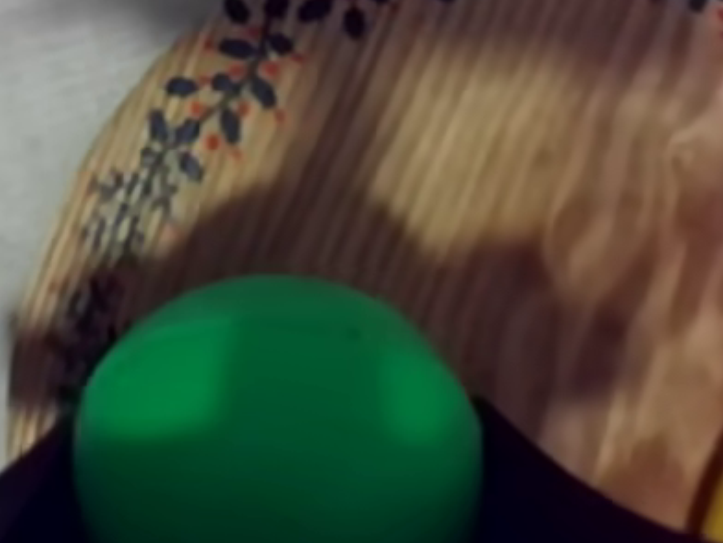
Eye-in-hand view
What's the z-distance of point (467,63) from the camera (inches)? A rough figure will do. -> Roughly 6 inches.
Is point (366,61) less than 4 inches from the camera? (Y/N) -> N.
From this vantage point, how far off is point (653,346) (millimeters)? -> Roughly 178 millimeters.
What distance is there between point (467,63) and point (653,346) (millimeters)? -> Roughly 87 millimeters.
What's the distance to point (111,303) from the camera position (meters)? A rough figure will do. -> Roughly 0.16 meters.
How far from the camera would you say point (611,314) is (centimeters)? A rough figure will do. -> Roughly 18 centimeters.
